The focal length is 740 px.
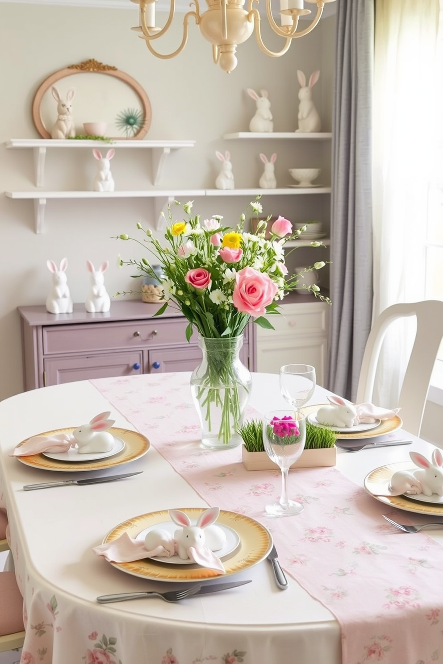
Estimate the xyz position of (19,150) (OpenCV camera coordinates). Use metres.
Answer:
(-1.02, -0.92, 3.78)

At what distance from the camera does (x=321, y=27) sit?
4.19 m

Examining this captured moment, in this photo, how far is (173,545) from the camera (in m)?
1.20

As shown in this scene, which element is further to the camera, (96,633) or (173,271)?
(173,271)

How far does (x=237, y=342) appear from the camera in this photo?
1.72m

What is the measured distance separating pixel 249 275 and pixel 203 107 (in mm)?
2720

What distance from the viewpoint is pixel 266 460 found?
1.65 meters

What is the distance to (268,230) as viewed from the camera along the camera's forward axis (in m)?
4.19

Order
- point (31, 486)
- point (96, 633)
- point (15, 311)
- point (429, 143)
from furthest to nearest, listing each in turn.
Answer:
1. point (15, 311)
2. point (429, 143)
3. point (31, 486)
4. point (96, 633)

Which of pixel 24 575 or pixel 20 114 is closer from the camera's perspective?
pixel 24 575

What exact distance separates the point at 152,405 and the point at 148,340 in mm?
1478

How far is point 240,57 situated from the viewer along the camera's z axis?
161 inches

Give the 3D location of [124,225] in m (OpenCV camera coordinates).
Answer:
(-0.53, -0.58, 4.04)

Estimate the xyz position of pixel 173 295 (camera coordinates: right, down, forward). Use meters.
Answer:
(-0.11, -0.08, 1.70)

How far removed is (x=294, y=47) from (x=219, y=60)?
100 inches

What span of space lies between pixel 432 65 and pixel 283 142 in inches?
47.8

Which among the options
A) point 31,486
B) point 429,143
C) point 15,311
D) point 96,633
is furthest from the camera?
point 15,311

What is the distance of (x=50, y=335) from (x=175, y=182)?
1169 mm

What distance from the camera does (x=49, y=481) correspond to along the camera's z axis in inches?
62.6

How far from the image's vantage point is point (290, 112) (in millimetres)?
4234

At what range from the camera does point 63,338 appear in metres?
3.50

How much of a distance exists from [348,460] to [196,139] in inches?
109
